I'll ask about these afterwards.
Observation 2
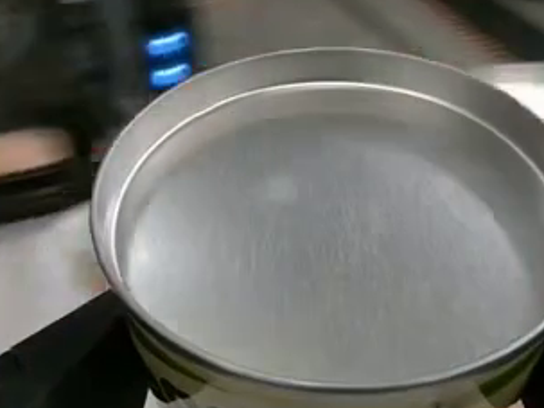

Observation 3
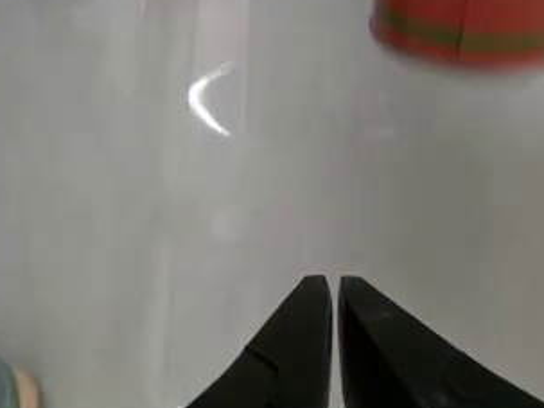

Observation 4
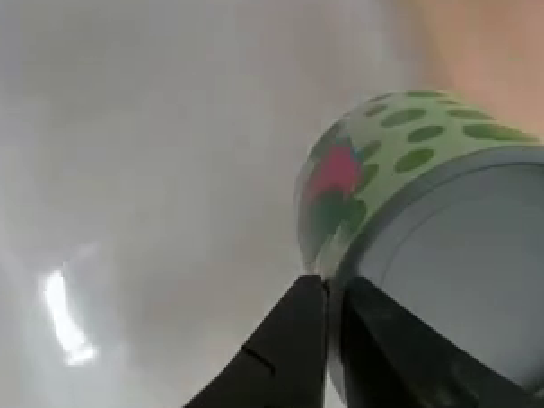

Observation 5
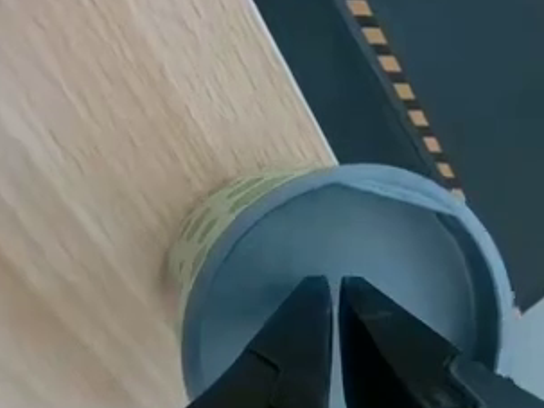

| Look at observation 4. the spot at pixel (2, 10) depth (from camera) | 34.8 centimeters. |
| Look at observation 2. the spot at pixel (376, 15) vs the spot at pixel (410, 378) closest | The spot at pixel (410, 378). |
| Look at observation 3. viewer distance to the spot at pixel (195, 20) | 48.9 centimeters. |
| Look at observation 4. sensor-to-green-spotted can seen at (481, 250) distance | 12.2 centimeters. |
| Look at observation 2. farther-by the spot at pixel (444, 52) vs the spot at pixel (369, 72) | 247.2 centimeters. |
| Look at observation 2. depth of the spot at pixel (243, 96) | 11.2 centimeters. |
